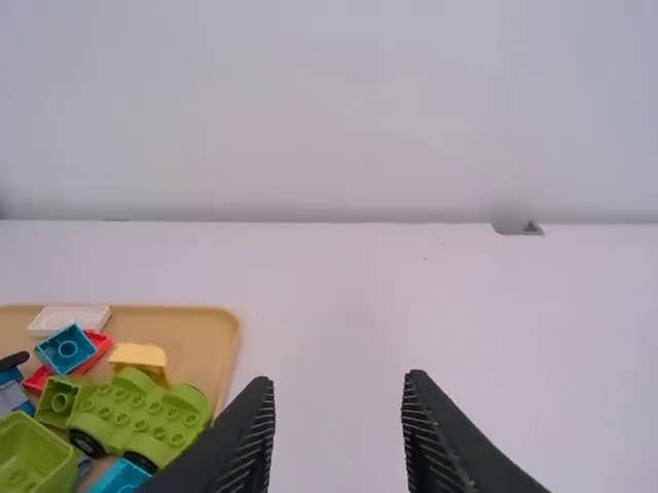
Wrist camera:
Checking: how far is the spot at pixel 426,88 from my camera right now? 0.498m
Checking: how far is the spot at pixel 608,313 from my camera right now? 0.421m
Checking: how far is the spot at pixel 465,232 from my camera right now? 0.554m
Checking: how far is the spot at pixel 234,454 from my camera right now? 0.061m
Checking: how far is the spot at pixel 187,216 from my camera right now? 0.603m
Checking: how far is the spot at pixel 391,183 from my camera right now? 0.570m
